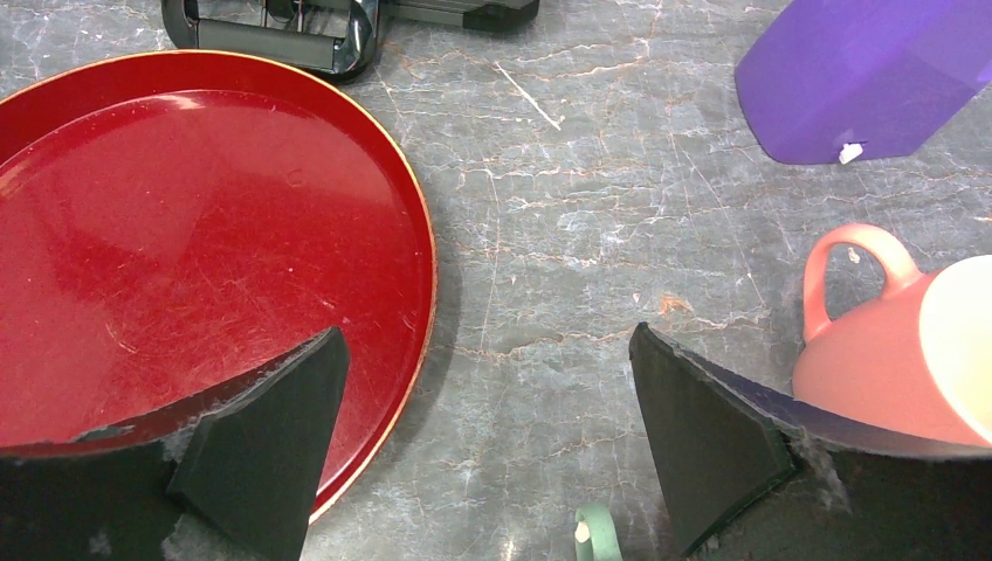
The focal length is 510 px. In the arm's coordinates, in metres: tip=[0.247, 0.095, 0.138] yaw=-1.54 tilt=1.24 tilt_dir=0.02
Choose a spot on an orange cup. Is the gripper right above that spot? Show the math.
Orange cup: at (894, 367)
Going straight down, the gripper lands at: (480, 398)
Offset right in the image ≈ 0.164 m
Offset up in the image ≈ 0.002 m
Image right, in the arm's axes = (cos(yaw), sin(yaw)) = (cos(-1.54), sin(-1.54)) = (0.031, -1.000)
Image up, in the arm's axes = (-sin(yaw), cos(yaw)) = (1.000, 0.031)
Move = offset right × image right + offset up × image up = 0.164 × (0.031, -1.000) + 0.002 × (1.000, 0.031) = (0.007, -0.164) m
Target = tip + move = (0.247, 0.095) + (0.007, -0.164) = (0.254, -0.069) m
Distance to move = √(0.007² + (-0.164)²) = 0.164 m
Lined up (within 0.02 m)? 0.164 ≥ 0.02, so no
